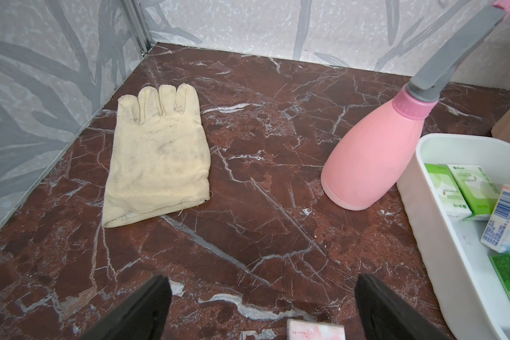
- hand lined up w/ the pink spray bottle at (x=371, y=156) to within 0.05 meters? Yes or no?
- no
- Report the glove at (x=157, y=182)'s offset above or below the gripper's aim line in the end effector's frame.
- Move the gripper 0.046 meters down.
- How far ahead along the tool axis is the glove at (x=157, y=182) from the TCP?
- About 0.175 meters.
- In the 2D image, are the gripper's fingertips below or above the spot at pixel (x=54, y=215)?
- The gripper's fingertips appear below the spot at pixel (x=54, y=215) in the 2D image.
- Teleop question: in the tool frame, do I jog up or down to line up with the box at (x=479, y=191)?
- It's down in the gripper's frame.
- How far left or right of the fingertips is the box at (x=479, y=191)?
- 0.290 meters right.
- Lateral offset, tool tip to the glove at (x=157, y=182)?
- That's 0.145 meters left.
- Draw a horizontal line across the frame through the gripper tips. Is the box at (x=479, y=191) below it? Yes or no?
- No.
